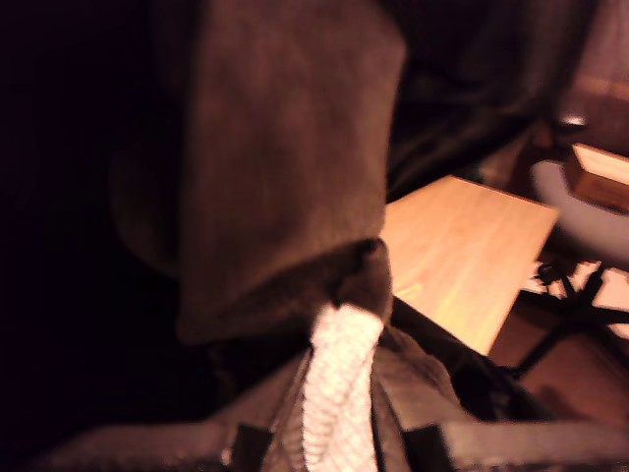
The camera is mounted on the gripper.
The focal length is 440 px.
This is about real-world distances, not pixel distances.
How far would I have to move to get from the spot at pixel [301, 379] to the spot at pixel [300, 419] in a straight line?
0.8 centimetres

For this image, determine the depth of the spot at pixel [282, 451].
8.3 centimetres

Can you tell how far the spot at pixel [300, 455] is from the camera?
9.8 centimetres

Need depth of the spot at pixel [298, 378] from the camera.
9.7 centimetres

